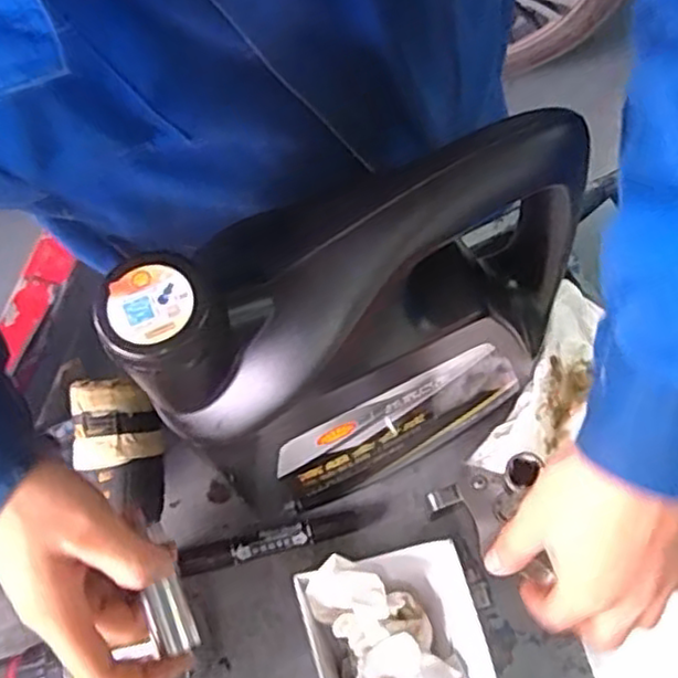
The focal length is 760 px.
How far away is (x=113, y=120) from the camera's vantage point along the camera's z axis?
0.32 m

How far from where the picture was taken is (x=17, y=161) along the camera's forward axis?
0.31 m

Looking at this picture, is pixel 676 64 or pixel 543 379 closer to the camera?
pixel 676 64

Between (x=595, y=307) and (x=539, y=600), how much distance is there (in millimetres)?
222

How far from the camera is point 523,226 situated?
39.5 cm

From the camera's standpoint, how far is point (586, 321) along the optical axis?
1.716 ft

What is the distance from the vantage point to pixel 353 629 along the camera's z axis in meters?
0.45

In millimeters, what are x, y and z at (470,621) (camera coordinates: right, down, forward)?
(79, 167, 446)

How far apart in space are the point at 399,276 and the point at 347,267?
0.02 metres

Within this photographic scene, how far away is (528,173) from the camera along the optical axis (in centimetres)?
31.9

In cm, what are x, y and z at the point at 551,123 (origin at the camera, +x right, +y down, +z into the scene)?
(9.1, -9.2, 31.6)

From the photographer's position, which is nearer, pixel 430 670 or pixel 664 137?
pixel 664 137

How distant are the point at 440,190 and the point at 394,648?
0.901 feet

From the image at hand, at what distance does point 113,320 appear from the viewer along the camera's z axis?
0.28 m

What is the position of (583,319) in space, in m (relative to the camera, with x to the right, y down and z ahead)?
(0.173, -0.014, 0.524)

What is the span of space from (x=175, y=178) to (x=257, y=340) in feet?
0.39

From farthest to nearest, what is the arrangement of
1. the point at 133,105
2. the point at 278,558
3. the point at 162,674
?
the point at 278,558 > the point at 162,674 > the point at 133,105

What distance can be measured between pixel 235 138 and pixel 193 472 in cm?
26.9

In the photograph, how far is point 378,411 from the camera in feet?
1.24

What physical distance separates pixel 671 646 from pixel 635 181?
0.972 feet

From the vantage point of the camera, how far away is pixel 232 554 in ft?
1.72

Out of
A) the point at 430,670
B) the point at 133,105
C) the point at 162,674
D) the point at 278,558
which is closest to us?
the point at 133,105

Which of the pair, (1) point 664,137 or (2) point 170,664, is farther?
(2) point 170,664
